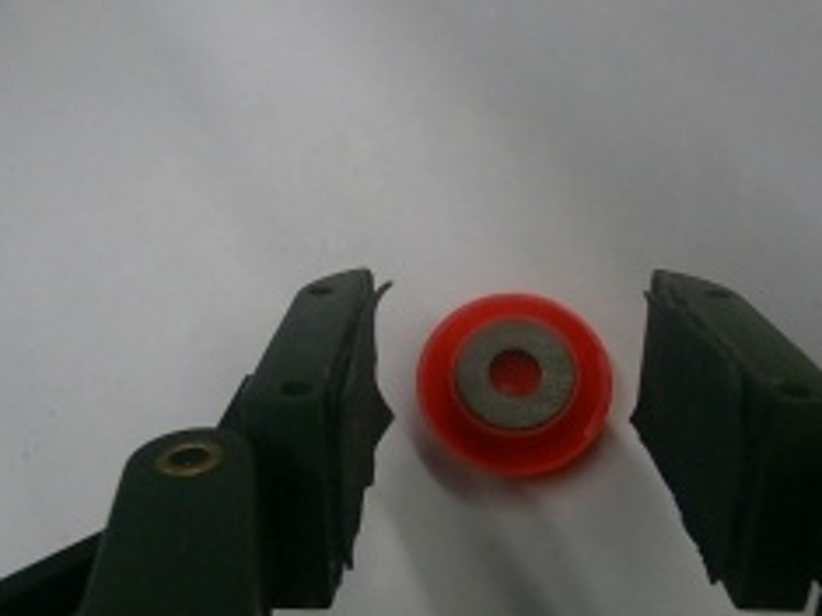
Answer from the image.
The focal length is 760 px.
Query: What's the small red wheel's width?
(1) 2.9 centimeters
(2) 1.8 centimeters
(3) 1.2 centimeters
Result: (1) 2.9 centimeters
